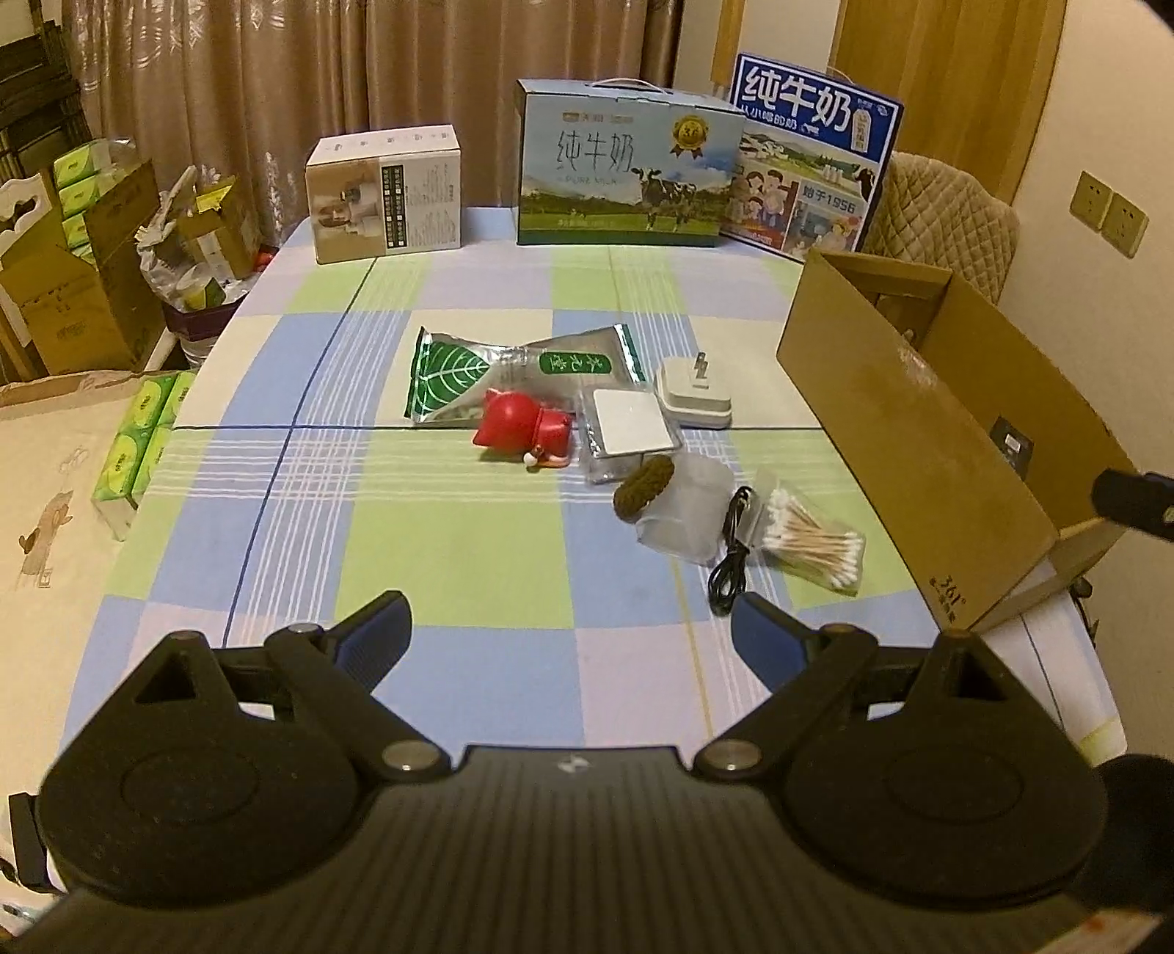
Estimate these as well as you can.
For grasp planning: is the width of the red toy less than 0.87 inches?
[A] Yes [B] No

[B]

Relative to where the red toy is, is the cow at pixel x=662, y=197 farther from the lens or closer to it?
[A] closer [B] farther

[B]

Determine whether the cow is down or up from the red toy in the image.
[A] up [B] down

[A]

